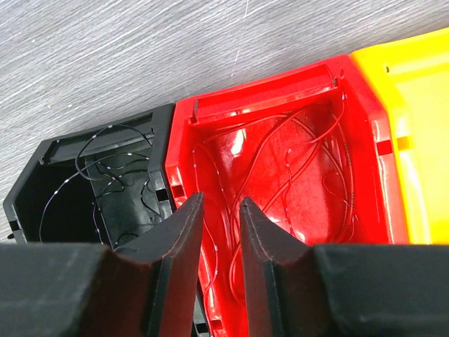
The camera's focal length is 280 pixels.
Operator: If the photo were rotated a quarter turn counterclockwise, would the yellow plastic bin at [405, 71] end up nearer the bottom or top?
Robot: Top
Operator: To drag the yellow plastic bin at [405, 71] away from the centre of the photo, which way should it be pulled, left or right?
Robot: Right
